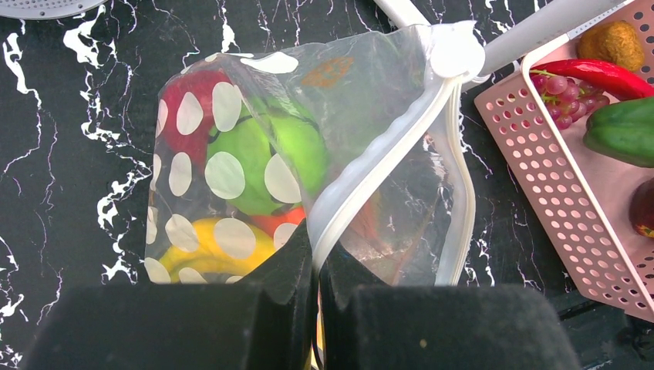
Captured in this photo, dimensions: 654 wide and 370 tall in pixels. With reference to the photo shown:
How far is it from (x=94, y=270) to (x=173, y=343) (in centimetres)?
31.7

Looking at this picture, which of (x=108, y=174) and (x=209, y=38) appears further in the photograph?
(x=209, y=38)

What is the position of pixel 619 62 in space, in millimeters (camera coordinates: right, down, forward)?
(328, -138, 362)

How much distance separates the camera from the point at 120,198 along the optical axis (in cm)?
29.1

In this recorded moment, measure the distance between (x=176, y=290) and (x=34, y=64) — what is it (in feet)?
1.18

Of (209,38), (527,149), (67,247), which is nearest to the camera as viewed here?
(67,247)

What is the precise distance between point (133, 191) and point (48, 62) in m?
0.13

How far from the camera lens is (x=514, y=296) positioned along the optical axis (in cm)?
3.3

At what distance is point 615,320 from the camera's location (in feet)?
1.31

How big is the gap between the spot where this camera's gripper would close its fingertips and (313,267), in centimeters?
5.1

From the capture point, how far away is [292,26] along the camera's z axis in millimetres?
333

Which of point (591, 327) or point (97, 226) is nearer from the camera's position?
point (97, 226)

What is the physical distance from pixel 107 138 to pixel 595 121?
1.582 feet

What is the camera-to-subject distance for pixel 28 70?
0.28 metres

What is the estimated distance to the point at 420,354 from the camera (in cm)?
2.9

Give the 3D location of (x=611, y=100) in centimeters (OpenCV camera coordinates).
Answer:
(32.8, -9.9, 37.1)

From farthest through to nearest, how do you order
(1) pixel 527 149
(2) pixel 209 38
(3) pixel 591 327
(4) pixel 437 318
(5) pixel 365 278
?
(3) pixel 591 327, (1) pixel 527 149, (2) pixel 209 38, (5) pixel 365 278, (4) pixel 437 318

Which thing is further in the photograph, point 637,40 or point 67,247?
point 637,40

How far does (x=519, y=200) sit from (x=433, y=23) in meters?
0.22

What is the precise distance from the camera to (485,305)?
0.03m

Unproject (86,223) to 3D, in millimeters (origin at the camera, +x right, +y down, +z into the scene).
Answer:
(-202, 31, 284)

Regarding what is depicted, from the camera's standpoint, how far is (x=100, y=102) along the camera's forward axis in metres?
0.29

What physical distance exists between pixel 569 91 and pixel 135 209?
0.44m

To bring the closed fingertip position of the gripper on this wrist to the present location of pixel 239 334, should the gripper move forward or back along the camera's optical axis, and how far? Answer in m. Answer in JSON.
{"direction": "back", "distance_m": 0.117}

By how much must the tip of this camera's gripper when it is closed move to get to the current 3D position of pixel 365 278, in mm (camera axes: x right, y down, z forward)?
(13, 5, -66)

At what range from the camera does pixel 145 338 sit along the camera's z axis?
0.03 meters

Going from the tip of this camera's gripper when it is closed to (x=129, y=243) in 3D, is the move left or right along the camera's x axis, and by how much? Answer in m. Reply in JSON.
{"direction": "left", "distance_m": 0.166}
